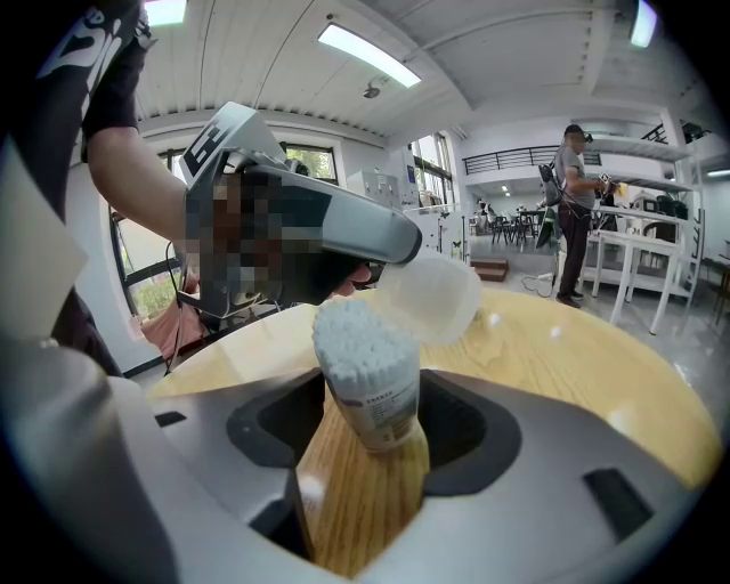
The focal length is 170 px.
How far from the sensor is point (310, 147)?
8.040ft

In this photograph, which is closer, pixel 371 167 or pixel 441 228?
pixel 441 228

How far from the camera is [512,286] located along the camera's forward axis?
1.85 meters

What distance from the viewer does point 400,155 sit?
3531 millimetres

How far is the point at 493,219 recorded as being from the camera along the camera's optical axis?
336.8 centimetres

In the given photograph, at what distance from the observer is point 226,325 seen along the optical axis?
5.084ft

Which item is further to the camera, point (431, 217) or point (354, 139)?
point (354, 139)

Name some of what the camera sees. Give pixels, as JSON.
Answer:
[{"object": "cotton swab container", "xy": [372, 381]}, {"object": "translucent lid", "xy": [432, 299]}]

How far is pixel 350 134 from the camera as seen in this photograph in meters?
2.49

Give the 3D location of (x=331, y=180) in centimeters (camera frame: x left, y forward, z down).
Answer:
(72.2, 282.8, -193.9)

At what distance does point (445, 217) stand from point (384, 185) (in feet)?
9.98

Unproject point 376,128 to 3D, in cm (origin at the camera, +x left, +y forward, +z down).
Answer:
(-12.3, 263.0, -306.2)

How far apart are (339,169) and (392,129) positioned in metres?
1.43

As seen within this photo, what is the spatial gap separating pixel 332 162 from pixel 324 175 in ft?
1.02

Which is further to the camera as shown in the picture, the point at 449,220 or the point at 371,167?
the point at 371,167

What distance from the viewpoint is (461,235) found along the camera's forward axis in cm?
19.0

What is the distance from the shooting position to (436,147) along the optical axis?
4367 mm

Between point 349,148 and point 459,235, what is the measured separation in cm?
351.3
